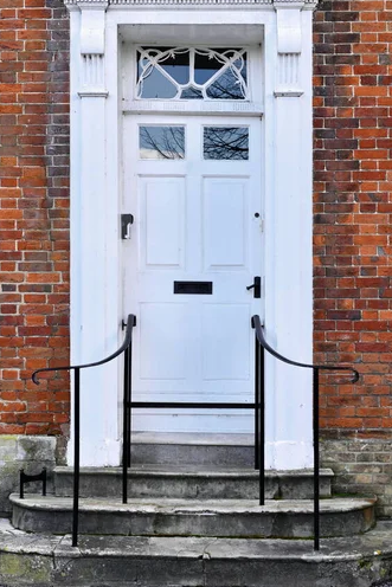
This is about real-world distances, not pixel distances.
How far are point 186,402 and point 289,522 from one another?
3.47 ft

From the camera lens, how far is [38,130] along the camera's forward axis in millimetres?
4870

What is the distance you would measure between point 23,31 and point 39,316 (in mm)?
1890

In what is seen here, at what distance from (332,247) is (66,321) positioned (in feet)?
5.93

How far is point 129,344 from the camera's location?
437cm

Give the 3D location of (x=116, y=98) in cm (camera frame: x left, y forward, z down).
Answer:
(52, 484, -128)

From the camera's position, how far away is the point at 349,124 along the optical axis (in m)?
4.83

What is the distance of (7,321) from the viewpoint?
16.0 feet

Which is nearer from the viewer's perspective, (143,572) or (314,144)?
(143,572)

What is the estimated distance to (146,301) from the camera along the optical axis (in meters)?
5.12

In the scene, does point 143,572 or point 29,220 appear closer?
point 143,572

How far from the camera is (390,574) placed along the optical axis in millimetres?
4102

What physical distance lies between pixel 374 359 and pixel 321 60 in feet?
6.52

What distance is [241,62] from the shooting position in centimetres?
514

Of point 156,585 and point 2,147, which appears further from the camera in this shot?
point 2,147

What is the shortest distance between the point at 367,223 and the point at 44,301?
86.0 inches

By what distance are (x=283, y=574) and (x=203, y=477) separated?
2.64 ft

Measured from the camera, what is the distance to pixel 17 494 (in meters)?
4.68

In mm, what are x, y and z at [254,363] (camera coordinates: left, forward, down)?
(-403, 5129, 489)

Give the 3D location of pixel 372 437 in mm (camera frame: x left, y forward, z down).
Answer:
(-1146, 4802, 935)

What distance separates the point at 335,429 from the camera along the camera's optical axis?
15.8 feet
